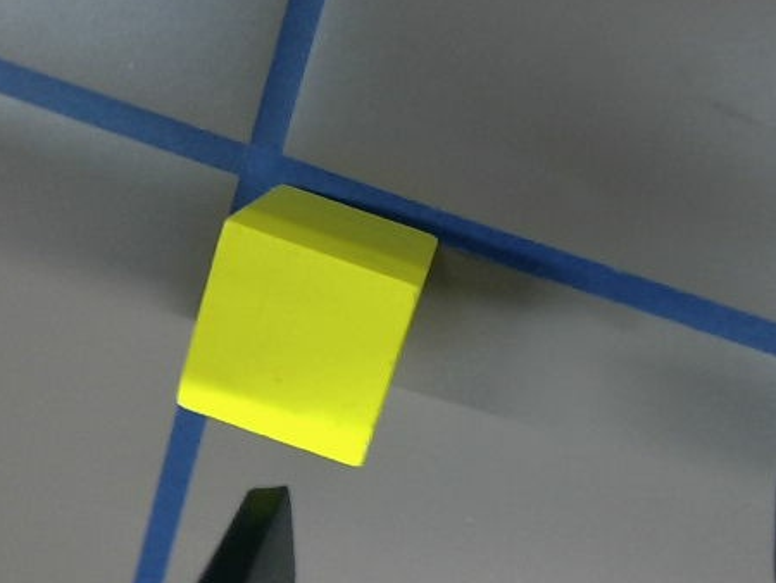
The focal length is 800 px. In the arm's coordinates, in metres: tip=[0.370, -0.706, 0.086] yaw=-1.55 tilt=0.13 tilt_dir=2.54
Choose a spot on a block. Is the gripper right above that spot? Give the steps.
Block: at (314, 287)
Going straight down, the gripper lands at: (528, 342)
Gap right in the image ≈ -0.051 m
Gap up in the image ≈ 0.034 m
Image right, in the arm's axes = (cos(yaw), sin(yaw)) = (cos(-1.55), sin(-1.55)) = (0.021, -1.000)
Image up, in the arm's axes = (-sin(yaw), cos(yaw)) = (1.000, 0.021)
Move = gap right × image right + gap up × image up = -0.051 × (0.021, -1.000) + 0.034 × (1.000, 0.021) = (0.033, 0.052) m
New position = tip + move = (0.370, -0.706) + (0.033, 0.052) = (0.403, -0.654) m
Distance to move = √(0.033² + 0.052²) = 0.062 m
Lined up (within 0.02 m)? 0.062 ≥ 0.02, so no
